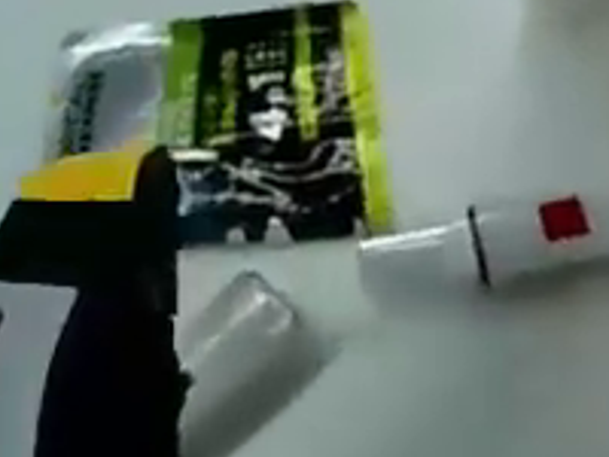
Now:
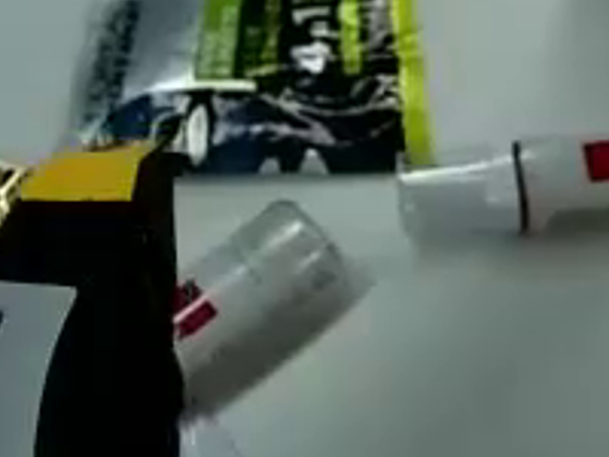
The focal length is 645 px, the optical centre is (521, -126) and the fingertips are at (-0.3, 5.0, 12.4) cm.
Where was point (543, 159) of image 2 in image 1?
[499, 222]
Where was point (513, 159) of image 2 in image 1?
[469, 223]
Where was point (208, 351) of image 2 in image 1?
[192, 419]
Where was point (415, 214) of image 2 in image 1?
[377, 281]
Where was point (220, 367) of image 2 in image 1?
[203, 433]
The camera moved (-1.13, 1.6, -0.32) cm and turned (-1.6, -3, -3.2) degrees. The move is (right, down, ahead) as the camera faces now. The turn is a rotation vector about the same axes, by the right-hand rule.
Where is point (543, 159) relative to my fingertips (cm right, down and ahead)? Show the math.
Same point in image 1: (499, 222)
Lens distortion: too large to triangulate
Depth ≈ 19.6 cm
Right of the camera ≈ 0.7 cm
Down from the camera ≈ 9.3 cm
Offset = (right, down, depth) − fingertips = (0.7, 9.3, 19.6) − (-0.3, 5.0, 12.4) = (1.0, 4.3, 7.2) cm
If I closed now, would that point be between the fingertips? no
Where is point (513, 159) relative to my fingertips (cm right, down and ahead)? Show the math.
Same point in image 1: (469, 223)
Lens distortion: too large to triangulate
Depth ≈ 19.6 cm
Right of the camera ≈ -0.3 cm
Down from the camera ≈ 9.3 cm
Offset = (right, down, depth) − fingertips = (-0.3, 9.3, 19.6) − (-0.3, 5.0, 12.4) = (0.0, 4.3, 7.2) cm
If I closed now, would that point be between the fingertips? no
